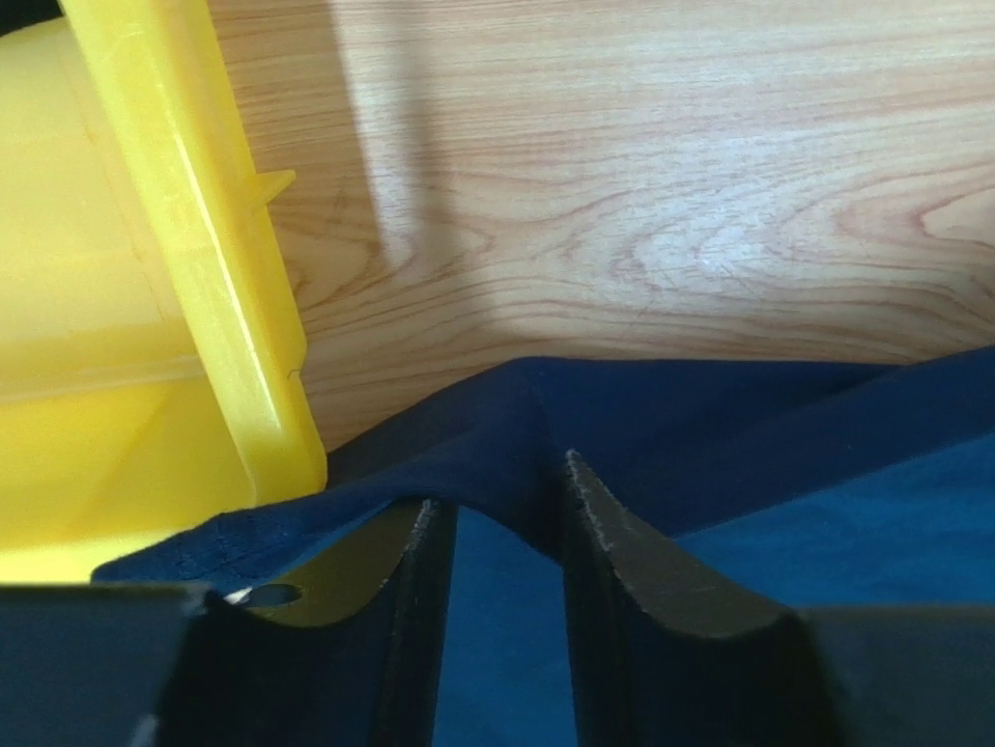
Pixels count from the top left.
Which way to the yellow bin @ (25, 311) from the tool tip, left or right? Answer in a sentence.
To center on the yellow bin @ (25, 311), the arm must translate left.
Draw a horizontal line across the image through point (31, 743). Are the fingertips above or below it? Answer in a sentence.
In the image, the fingertips are above point (31, 743).
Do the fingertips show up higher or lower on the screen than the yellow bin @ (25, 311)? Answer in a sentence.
The fingertips are lower in the image.
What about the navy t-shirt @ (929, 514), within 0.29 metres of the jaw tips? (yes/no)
yes
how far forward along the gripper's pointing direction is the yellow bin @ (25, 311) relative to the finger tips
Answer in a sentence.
The approach-axis offset between the TCP and the yellow bin @ (25, 311) is 0.039 metres.
